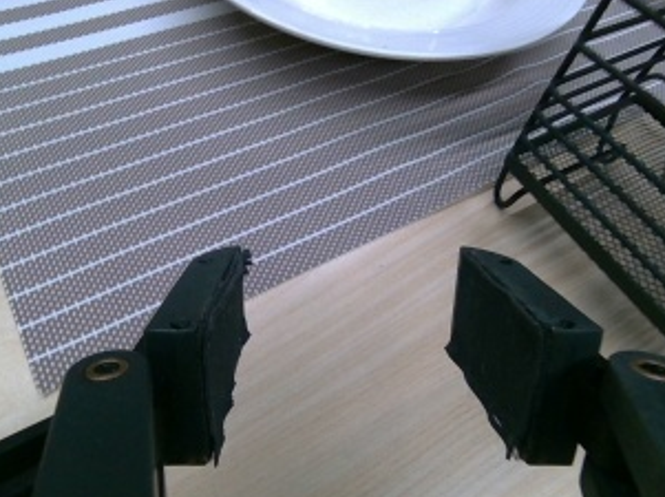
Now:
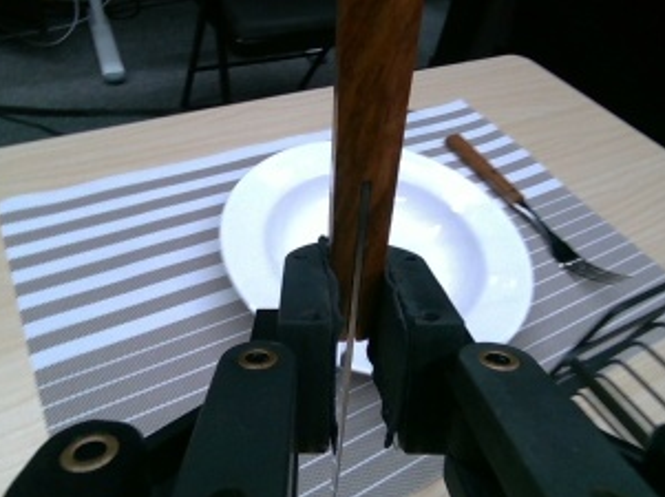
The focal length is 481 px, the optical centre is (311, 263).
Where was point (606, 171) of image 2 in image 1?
out of view
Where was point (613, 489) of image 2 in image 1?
on the gripper
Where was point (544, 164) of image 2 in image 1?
out of view
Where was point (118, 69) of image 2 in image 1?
out of view
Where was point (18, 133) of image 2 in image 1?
out of view
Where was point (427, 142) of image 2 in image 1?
out of view
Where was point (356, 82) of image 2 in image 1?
moved
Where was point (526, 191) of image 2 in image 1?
out of view
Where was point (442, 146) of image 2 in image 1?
out of view
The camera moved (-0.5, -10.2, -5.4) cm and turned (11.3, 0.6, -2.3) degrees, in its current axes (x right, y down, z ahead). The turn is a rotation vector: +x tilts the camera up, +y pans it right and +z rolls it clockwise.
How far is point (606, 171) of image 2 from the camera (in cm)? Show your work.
In image 1: out of view, so can't triangulate
Estimated depth ≈ 46.9 cm
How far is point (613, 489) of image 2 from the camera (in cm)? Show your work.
In image 1: it moves with the camera, so can't triangulate
Estimated depth ≈ 5.0 cm
